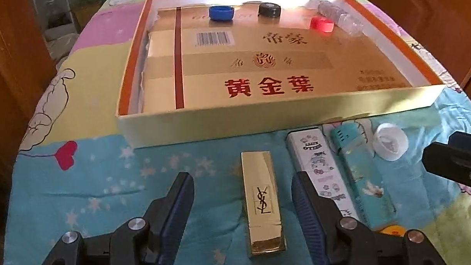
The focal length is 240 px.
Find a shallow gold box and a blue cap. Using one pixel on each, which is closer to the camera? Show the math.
Shallow gold box: pixel (154, 124), depth ≈ 13.5 cm
Blue cap: pixel (222, 12), depth ≈ 25.7 cm
Comparison: 13.5 < 25.7
Answer: shallow gold box
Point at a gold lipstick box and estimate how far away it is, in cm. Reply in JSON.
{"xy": [261, 202], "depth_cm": 12.0}
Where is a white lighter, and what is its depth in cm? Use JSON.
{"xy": [318, 171], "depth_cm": 14.1}
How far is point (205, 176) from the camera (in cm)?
14.3
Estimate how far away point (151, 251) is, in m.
0.066
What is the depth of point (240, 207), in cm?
13.2
